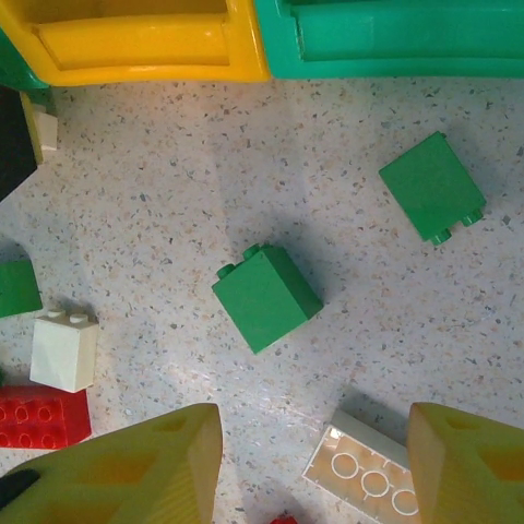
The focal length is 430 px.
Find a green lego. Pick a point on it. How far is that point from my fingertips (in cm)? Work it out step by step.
Where the fingertips would meet: at (313, 425), depth ≈ 9.3 cm
Green lego: at (428, 180), depth ≈ 18.8 cm
Ahead = object depth - fingertip depth = 18.8 - 9.3 = 9.5 cm
Right of the fingertips ≈ 5.2 cm
Down from the fingertips ≈ -7.2 cm
Total distance = √(ahead² + right² + down²) = √(9.5² + 5.2² + (-7.2)²) = 13.0 cm
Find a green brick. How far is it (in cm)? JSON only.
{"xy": [1, 289], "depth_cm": 24.5}
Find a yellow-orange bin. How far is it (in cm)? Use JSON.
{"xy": [76, 43], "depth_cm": 19.3}
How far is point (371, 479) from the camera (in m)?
0.20
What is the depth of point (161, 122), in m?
0.23
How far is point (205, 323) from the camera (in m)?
0.24
